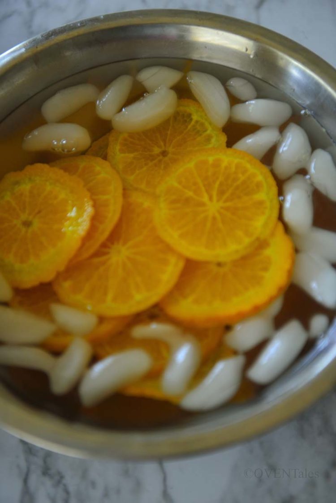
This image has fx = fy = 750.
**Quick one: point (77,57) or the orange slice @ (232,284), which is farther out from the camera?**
point (77,57)

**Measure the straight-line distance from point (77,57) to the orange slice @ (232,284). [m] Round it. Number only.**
0.16

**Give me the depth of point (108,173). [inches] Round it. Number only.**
16

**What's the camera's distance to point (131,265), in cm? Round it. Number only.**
37

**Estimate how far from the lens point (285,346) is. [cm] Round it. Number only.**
36

